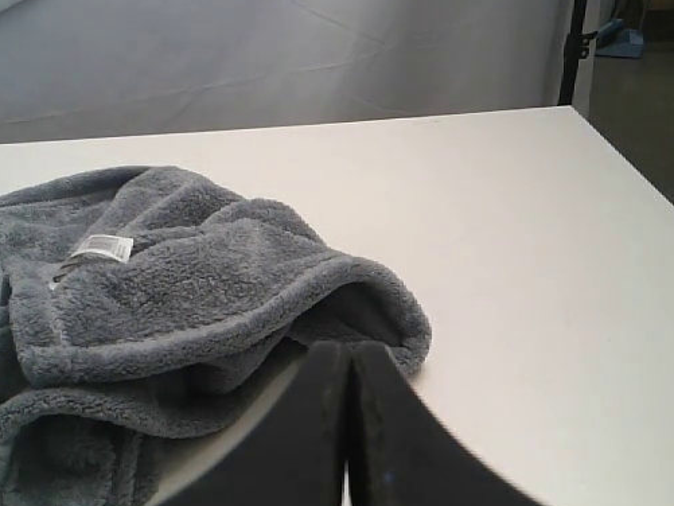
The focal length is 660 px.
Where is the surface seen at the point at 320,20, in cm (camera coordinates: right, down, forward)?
(-2.6, -37.3, 106.1)

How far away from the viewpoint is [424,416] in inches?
3.52

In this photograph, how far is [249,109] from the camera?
1125 millimetres

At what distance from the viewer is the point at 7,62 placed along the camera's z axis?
1.04 meters

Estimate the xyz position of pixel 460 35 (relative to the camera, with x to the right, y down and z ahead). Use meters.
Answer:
(0.206, -0.362, 1.100)

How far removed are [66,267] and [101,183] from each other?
0.24 metres

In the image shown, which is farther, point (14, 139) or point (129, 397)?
point (14, 139)

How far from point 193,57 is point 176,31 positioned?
45mm

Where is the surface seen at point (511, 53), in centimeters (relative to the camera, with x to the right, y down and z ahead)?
(29.8, -34.0, 112.6)

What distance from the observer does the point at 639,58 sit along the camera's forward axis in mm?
3176

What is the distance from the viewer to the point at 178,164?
0.62 meters

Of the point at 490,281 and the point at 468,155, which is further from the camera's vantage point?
the point at 468,155

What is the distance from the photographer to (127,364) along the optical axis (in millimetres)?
280

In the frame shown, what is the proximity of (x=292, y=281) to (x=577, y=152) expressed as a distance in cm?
38.1

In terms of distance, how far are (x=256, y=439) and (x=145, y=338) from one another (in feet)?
0.76

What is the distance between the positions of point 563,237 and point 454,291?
0.11 meters

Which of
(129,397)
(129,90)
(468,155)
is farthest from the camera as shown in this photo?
(129,90)

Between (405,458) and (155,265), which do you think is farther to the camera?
(155,265)

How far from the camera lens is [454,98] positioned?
3.787 ft

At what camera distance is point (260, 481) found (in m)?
0.07

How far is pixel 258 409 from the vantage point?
1.182 ft

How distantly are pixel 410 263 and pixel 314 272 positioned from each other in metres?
0.14

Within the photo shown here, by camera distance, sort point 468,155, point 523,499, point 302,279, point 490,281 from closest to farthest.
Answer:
1. point 523,499
2. point 302,279
3. point 490,281
4. point 468,155
